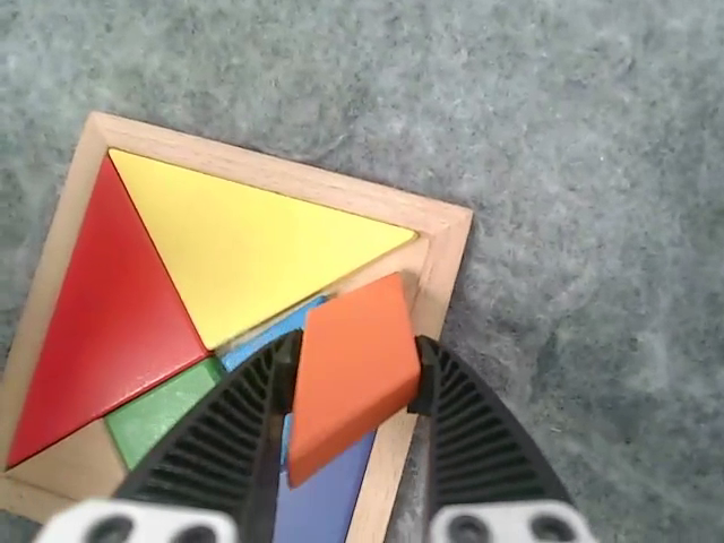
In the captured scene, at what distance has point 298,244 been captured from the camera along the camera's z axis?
147 mm

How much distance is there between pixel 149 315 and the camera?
150 mm

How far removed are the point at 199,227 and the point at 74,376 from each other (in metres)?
0.06

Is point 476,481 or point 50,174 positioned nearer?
point 476,481

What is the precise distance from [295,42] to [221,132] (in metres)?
0.04

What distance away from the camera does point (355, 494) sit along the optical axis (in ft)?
0.47

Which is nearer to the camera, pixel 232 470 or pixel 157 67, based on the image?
pixel 232 470

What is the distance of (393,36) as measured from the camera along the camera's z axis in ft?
0.53

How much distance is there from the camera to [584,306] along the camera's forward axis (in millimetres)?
147

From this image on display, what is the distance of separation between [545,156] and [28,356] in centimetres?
16.6

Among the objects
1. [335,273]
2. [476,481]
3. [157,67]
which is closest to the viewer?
[476,481]

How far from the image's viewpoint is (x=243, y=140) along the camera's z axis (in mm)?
162

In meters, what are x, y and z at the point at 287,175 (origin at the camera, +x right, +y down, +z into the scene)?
(-0.025, -0.028, 0.150)

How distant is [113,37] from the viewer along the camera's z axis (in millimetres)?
174

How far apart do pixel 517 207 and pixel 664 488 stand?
8.8 cm

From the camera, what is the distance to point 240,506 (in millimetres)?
79

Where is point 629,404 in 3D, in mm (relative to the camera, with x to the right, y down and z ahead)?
(72, 37, 143)

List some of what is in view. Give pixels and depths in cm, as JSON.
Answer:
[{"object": "square wooden tray", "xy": [444, 226], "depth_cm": 14.5}, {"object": "yellow triangle", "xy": [243, 239], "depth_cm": 14.9}, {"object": "red triangle", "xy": [102, 318], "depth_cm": 15.2}, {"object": "orange parallelogram", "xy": [352, 369], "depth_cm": 11.1}]
